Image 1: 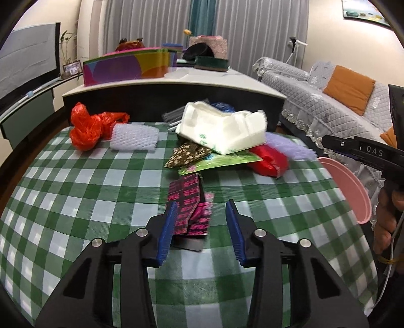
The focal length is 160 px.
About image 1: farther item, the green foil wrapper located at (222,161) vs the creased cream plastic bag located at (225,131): The creased cream plastic bag.
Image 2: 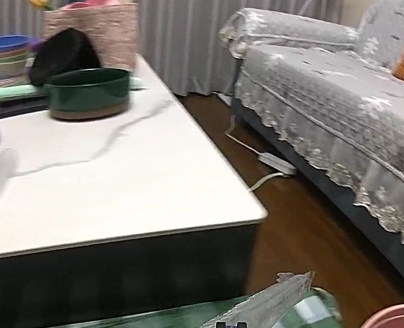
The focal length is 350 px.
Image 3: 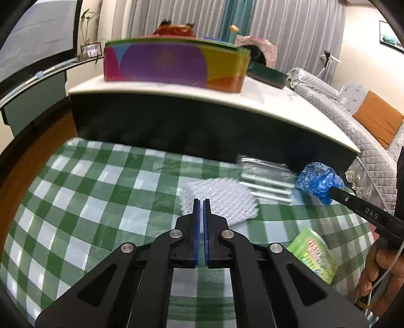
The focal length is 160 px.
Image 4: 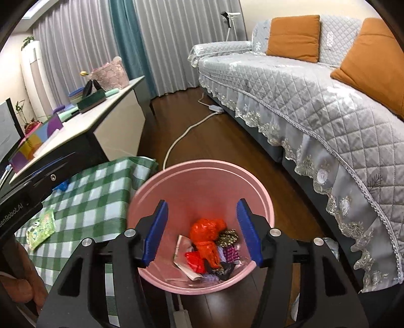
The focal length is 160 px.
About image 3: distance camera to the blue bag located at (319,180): 19.3 cm.
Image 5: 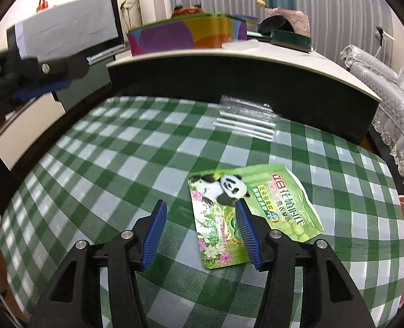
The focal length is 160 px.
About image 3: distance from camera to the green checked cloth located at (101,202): 15.8 cm.
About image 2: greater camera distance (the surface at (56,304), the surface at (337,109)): The surface at (337,109).
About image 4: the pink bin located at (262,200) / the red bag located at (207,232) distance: 19.1 cm.
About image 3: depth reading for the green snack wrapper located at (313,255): 14.0 cm.
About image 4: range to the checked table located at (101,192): 25.1 cm.
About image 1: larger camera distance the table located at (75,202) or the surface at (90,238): The table located at (75,202).
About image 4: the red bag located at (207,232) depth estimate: 36.3 cm.
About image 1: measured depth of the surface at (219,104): 31.8 cm.
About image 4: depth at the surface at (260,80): 46.4 cm.
